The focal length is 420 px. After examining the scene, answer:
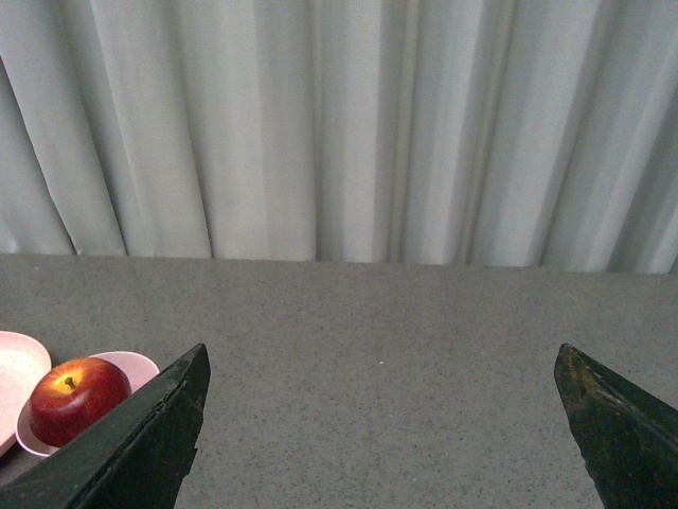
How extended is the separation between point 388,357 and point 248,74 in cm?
40.3

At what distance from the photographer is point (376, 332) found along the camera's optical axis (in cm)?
54.7

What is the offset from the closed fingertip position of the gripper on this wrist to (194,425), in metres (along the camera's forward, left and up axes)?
(-0.010, 0.039, -0.013)

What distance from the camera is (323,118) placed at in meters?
0.61

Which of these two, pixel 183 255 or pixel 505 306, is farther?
pixel 183 255

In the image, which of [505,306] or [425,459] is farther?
[505,306]

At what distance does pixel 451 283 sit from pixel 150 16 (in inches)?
21.40

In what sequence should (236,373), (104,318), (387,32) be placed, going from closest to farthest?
(236,373), (387,32), (104,318)

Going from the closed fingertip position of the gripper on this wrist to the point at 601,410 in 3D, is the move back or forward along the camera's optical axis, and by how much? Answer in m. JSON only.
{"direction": "back", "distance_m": 0.017}

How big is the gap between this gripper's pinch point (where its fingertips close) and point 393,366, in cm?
41.1

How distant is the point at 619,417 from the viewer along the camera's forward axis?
0.08 metres

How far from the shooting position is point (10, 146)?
0.60 metres

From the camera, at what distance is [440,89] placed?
0.58 m

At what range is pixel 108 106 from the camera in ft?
1.90

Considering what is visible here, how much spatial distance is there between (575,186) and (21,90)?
0.81 metres

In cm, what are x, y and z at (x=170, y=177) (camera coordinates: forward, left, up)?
(61.4, 24.8, 12.0)

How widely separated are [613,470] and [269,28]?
0.56m

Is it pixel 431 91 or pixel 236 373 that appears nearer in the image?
pixel 236 373

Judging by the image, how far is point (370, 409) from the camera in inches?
17.36

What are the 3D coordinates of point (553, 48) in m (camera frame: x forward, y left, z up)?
(0.541, -0.277, 0.274)

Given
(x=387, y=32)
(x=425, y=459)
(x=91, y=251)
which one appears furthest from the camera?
(x=91, y=251)

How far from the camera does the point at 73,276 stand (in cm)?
66.2

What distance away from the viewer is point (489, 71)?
1.897ft

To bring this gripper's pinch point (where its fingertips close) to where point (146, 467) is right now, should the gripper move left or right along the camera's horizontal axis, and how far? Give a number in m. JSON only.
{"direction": "left", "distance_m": 0.042}

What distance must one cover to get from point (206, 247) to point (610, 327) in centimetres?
61.2

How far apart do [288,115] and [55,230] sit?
438 mm

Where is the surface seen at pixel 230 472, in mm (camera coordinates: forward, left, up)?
(379, 99, -192)
